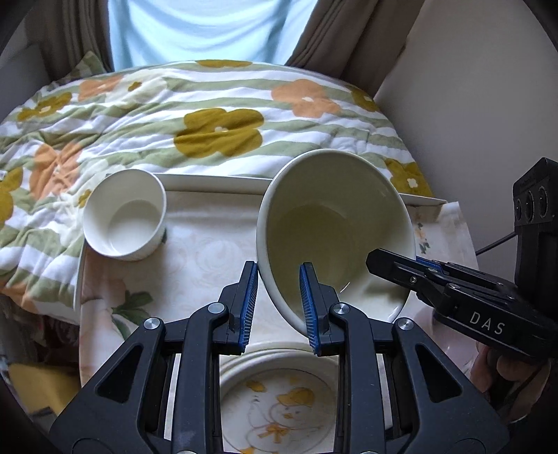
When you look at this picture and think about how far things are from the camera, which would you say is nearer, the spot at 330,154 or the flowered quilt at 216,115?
the spot at 330,154

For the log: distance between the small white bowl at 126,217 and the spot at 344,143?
about 71.5 cm

